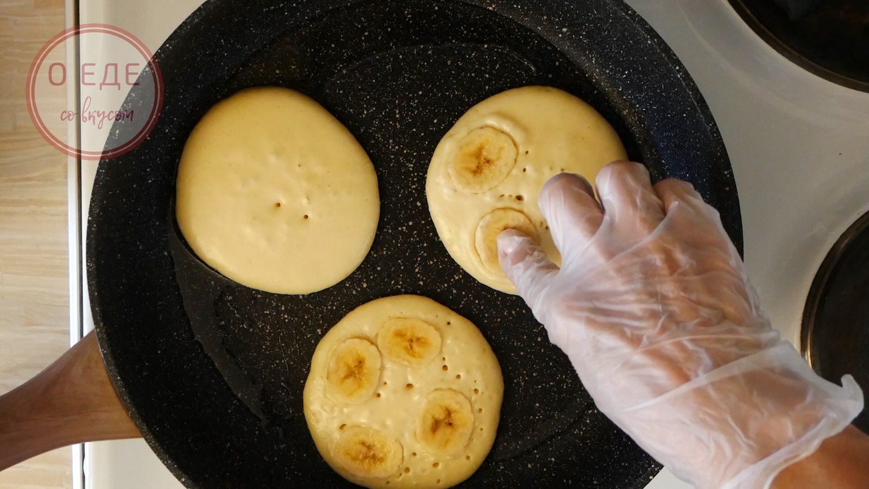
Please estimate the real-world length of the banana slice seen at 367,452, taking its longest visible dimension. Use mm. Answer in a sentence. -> In real life, the banana slice seen at 367,452 is about 32mm long.
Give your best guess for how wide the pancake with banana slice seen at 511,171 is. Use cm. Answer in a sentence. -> A gripper closing on the pancake with banana slice seen at 511,171 needs an opening of about 8.9cm.
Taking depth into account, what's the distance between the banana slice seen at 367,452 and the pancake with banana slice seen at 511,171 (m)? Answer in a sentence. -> Measured point to point, the banana slice seen at 367,452 and the pancake with banana slice seen at 511,171 are 0.145m apart.
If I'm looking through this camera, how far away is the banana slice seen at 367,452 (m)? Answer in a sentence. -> From where the picture was taken, the banana slice seen at 367,452 is about 0.324m away.
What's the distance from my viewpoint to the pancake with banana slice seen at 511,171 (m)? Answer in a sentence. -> The depth of the pancake with banana slice seen at 511,171 is 0.319m.
